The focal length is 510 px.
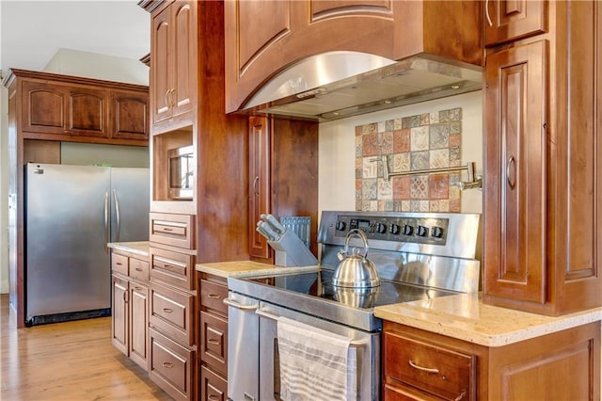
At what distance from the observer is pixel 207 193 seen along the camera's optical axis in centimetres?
263

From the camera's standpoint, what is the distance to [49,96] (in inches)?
189

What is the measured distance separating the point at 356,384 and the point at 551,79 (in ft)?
3.43

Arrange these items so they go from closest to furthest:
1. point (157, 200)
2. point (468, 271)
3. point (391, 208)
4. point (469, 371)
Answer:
point (469, 371), point (468, 271), point (391, 208), point (157, 200)

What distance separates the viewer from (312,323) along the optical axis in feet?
5.68

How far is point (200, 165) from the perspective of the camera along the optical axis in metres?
2.61

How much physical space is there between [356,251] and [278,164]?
2.42 ft

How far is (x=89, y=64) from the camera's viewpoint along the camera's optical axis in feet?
18.5

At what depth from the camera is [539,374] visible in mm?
1366

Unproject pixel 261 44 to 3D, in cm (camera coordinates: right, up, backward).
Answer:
(-17, 69, -224)

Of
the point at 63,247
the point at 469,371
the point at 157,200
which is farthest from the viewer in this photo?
the point at 63,247

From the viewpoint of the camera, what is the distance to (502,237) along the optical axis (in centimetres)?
153

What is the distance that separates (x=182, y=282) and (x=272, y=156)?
0.84m

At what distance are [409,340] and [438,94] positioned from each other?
3.53 feet

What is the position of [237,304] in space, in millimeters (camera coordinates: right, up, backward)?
(-273, -447, -2176)

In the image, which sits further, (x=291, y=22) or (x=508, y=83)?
(x=291, y=22)

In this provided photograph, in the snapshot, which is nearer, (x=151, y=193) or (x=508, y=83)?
(x=508, y=83)

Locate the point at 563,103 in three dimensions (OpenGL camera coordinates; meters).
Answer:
(0.74, 0.27, -1.42)

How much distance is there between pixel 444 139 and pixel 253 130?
108cm

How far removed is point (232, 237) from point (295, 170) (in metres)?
0.49

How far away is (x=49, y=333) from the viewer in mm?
4449

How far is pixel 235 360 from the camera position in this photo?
221cm

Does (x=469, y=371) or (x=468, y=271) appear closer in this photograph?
(x=469, y=371)
